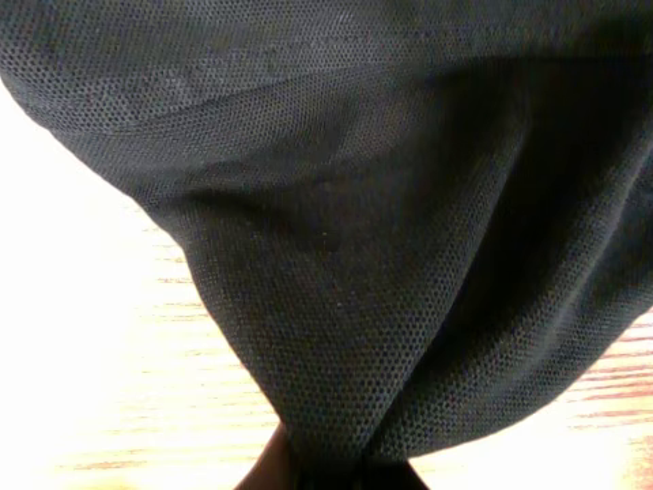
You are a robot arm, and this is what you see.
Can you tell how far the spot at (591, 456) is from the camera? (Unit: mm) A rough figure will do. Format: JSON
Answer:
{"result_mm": 228}
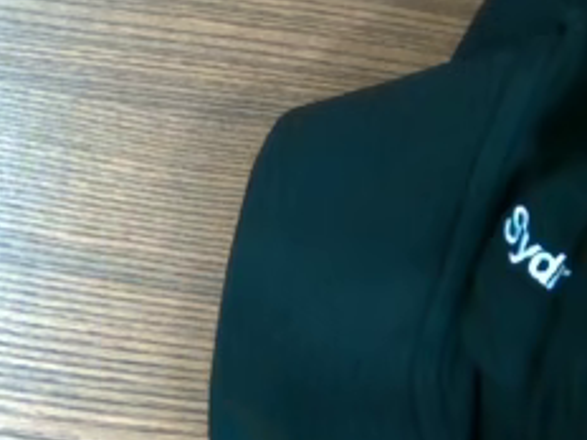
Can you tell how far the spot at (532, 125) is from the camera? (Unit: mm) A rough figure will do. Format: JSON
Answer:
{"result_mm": 223}
